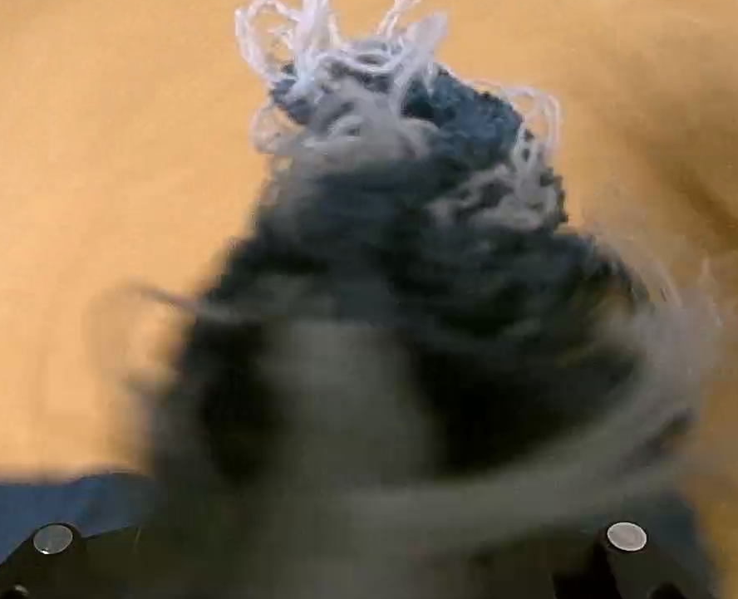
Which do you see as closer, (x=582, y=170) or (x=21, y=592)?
(x=21, y=592)

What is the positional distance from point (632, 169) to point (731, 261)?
8.8 cm

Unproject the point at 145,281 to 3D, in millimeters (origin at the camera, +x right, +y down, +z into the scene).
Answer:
(-154, -11, 331)

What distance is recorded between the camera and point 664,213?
0.276 metres

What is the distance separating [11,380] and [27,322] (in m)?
0.048

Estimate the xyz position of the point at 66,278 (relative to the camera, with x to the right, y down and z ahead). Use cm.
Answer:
(-23.0, -1.3, 34.1)

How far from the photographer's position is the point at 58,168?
0.388 metres

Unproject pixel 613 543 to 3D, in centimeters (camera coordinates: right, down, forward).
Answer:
(4.1, 4.2, 7.2)

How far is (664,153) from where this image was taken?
0.959 feet

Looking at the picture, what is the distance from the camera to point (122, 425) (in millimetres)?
288

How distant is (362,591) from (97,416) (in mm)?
274

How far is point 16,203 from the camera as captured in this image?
37.8cm

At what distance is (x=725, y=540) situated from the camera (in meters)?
0.198

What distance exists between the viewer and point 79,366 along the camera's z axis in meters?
0.309

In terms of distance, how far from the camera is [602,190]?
287 mm

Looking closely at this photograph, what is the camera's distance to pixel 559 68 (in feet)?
1.083

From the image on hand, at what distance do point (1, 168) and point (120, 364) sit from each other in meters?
0.279

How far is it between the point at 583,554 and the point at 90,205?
0.411 meters

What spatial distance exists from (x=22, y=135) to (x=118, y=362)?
300mm
